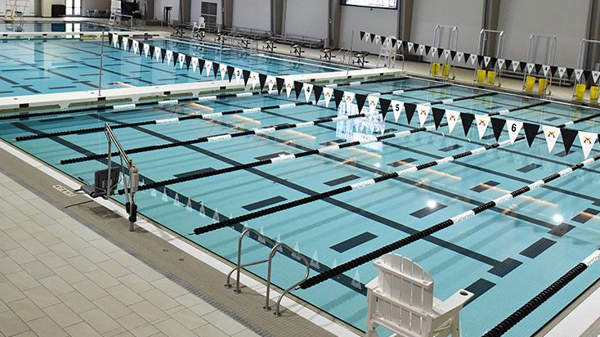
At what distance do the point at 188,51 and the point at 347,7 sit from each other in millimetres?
6273

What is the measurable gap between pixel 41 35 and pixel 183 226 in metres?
20.1

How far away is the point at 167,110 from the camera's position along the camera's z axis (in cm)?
1327

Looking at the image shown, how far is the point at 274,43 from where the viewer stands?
25339mm

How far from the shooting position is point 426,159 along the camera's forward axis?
10311 mm

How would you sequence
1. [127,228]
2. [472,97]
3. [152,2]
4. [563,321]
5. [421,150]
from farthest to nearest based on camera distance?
[152,2], [472,97], [421,150], [127,228], [563,321]

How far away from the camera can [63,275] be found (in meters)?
5.24

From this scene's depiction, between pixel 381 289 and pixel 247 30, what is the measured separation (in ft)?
86.4

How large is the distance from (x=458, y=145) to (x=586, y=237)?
4289mm

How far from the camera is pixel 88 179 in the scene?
8466 mm

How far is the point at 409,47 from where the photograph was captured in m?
21.1

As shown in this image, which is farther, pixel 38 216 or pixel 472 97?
pixel 472 97

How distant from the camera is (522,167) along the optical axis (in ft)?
33.5

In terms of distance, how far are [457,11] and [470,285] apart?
16846 mm

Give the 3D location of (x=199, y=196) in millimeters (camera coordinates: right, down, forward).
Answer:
(-1248, 349, 8098)

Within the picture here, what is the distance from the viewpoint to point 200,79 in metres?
17.3

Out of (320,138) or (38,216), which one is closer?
(38,216)

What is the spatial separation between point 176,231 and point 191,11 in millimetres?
26646

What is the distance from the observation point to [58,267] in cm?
537

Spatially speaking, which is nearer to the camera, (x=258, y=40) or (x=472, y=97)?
(x=472, y=97)

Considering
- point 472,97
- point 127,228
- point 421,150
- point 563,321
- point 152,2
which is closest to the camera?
point 563,321

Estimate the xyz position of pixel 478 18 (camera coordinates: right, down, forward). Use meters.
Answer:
(5.77, -4.84, 20.69)

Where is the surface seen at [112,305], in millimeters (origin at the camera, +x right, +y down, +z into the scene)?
(-1365, 997, 4798)
